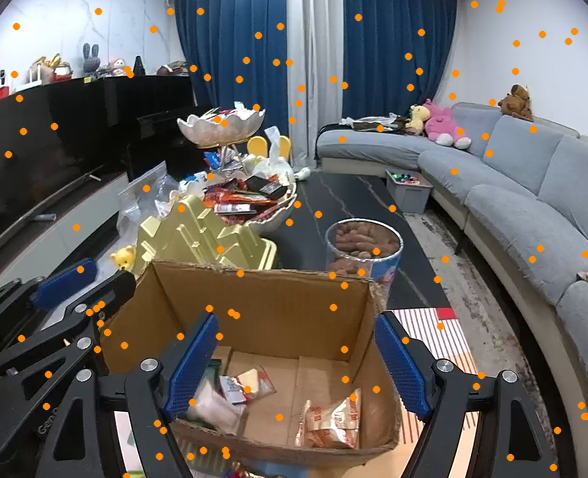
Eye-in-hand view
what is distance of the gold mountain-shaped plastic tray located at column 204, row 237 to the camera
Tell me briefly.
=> The gold mountain-shaped plastic tray located at column 204, row 237 sits about 0.28 meters away.
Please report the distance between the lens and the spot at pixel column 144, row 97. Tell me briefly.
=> Looks like 1.57 meters.
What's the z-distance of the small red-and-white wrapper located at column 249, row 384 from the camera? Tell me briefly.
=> Somewhere near 0.26 meters.
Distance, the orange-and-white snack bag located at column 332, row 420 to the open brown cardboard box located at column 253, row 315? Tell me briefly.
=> That's roughly 0.14 meters.
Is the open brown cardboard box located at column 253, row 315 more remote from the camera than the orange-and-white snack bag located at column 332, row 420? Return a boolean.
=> true
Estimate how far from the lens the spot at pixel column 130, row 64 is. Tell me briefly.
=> Its depth is about 1.45 meters.
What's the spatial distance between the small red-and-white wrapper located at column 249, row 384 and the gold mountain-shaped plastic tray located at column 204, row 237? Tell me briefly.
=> Just about 0.18 meters.
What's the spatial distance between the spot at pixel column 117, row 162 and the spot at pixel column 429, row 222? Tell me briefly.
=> 2.19 meters or so.
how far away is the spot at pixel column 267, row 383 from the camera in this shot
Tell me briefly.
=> The spot at pixel column 267, row 383 sits about 0.27 meters away.
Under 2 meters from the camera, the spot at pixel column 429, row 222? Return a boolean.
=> true
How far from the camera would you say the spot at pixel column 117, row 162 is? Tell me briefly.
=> Roughly 1.43 meters from the viewpoint.
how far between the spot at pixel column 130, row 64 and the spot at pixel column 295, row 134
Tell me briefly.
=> approx 1.80 meters
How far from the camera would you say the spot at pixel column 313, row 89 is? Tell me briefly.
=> Depth: 2.15 meters.
